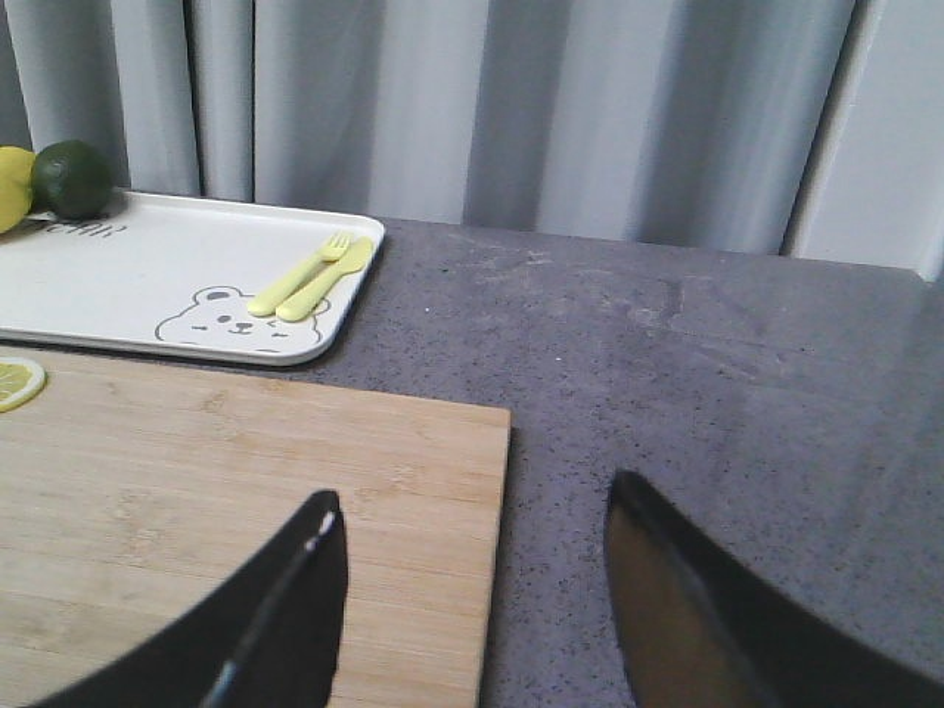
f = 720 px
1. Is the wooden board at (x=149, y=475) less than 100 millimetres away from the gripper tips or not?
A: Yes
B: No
B
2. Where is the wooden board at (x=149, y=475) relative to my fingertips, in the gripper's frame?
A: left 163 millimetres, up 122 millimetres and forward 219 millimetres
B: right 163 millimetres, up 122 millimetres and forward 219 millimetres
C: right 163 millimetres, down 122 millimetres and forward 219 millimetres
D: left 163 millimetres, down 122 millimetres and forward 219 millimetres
D
